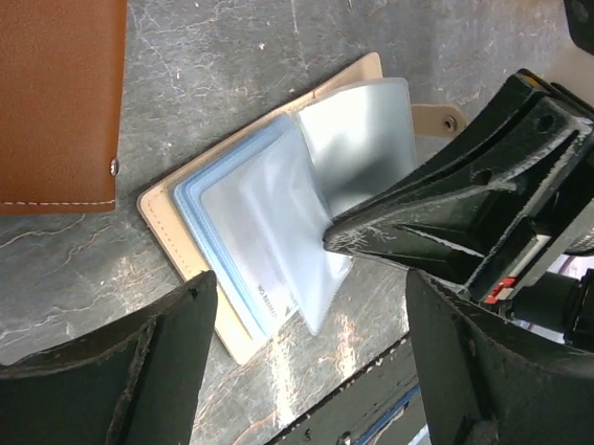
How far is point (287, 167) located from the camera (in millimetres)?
197

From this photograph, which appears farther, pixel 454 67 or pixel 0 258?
pixel 454 67

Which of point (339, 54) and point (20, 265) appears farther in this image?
point (339, 54)

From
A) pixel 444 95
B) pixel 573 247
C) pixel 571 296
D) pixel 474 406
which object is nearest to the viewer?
pixel 474 406

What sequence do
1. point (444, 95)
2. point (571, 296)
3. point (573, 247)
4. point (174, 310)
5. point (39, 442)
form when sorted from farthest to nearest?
point (571, 296) → point (444, 95) → point (573, 247) → point (174, 310) → point (39, 442)

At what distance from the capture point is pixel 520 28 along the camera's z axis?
365 millimetres

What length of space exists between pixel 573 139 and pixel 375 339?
0.634 feet

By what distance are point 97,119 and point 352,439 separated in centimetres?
28.0

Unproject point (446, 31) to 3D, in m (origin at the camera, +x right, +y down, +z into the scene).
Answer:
(0.106, -0.135, 0.286)

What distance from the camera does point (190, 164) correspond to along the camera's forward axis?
17.6 cm

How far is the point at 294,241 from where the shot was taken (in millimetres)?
203

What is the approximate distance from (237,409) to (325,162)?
14.2 cm

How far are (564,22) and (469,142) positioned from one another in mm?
364

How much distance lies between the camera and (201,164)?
17.9 centimetres

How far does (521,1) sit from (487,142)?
25.3 cm

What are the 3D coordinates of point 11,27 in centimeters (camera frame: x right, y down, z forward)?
(-7.9, -5.4, 11.7)

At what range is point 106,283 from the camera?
0.536 feet

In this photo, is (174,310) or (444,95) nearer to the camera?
(174,310)

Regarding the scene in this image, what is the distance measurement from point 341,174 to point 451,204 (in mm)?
60

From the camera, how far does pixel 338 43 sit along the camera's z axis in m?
0.220

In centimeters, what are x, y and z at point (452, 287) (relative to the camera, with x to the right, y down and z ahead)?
(8.2, 3.4, 21.3)

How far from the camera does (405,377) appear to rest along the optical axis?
1.122 ft

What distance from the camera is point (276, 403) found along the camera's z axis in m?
0.242
